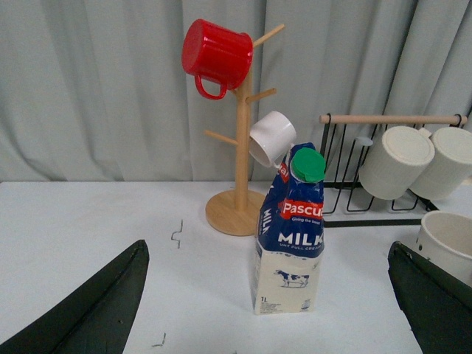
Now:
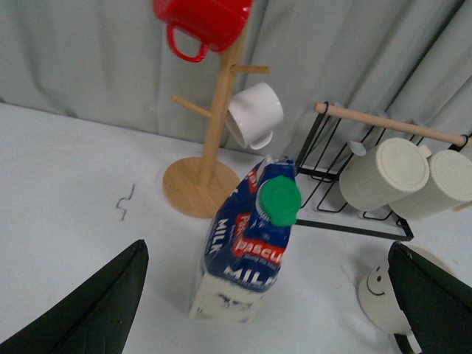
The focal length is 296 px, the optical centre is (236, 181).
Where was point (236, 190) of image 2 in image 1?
[272, 186]
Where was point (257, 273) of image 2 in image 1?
[306, 234]
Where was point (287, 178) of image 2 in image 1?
[309, 148]
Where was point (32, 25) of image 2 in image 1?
[89, 111]
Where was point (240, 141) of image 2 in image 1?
[264, 163]
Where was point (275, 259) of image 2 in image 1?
[317, 214]
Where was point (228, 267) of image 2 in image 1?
[280, 234]
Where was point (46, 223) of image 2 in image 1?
hidden
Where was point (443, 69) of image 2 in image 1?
[418, 67]
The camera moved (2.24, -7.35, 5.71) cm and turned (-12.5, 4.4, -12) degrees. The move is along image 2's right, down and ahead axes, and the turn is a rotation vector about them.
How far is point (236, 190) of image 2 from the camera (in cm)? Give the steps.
Same point in image 1: (272, 186)
Lens distortion: small
Without the rotation = (272, 186) rotated by (12.5, -4.4, 12) degrees = (255, 126)
Disparity in y = 126 - 190 = -64 px
Pixels from centre = 126 - 181 = -55 px
Depth = (focal length * move down - pixels from centre * move ahead) / disparity = (296 * (-7.35) - (-55) * 5.71) / (-64) = (-2175.6 - (-314.05)) / (-64) = -1861.55 / (-64) = 29.1 cm
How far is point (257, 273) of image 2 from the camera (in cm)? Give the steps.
Same point in image 1: (306, 234)
Lens distortion: small
Without the rotation = (306, 234) rotated by (12.5, -4.4, 12) degrees = (276, 180)
Disparity in y = 180 - 273 = -93 px
Pixels from centre = 180 - 181 = -1 px
Depth = (focal length * move down - pixels from centre * move ahead) / disparity = (296 * (-7.35) - (-1) * 5.71) / (-93) = (-2175.6 - (-5.71)) / (-93) = -2169.89 / (-93) = 23.3 cm
